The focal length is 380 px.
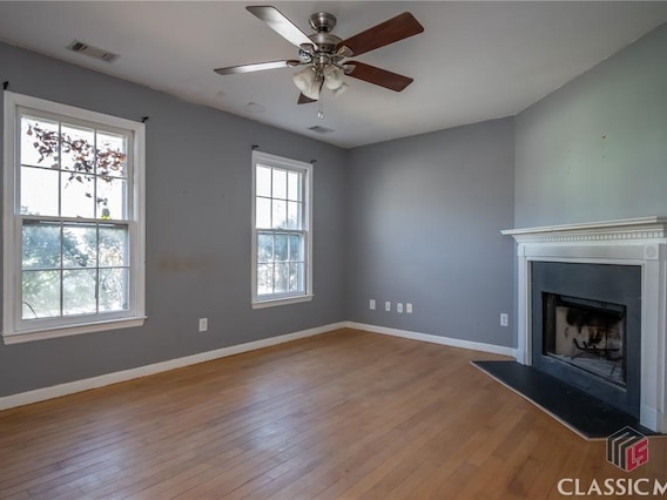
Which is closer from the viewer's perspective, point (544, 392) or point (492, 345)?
point (544, 392)

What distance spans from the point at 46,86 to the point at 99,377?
2311 millimetres

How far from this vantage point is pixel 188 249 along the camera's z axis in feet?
12.1

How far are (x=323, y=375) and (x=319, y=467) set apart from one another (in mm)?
1450

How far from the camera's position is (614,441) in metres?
2.28

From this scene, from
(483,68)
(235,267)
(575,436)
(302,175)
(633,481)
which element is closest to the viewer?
(633,481)

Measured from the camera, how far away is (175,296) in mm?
3585

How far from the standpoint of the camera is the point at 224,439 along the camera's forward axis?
227 cm

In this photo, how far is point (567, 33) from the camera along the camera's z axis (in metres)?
2.53

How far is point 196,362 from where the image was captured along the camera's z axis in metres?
3.74

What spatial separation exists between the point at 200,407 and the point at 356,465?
50.5 inches

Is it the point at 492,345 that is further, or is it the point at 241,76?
the point at 492,345

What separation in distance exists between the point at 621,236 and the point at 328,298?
3.43m

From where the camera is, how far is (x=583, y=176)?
3145mm

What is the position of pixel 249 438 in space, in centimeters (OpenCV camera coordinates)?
(-51, 115, 229)

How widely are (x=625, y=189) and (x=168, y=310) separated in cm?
389

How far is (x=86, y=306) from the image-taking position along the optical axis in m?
3.06

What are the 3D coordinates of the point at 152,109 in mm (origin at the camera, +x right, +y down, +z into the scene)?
(-1656, -1278, 3403)

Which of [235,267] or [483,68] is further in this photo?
[235,267]

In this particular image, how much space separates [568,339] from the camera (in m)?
3.46

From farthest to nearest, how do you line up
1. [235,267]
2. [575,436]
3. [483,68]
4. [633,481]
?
1. [235,267]
2. [483,68]
3. [575,436]
4. [633,481]

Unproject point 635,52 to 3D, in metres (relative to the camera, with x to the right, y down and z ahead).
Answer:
(2.10, -1.38, 2.65)

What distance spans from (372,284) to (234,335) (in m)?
2.07
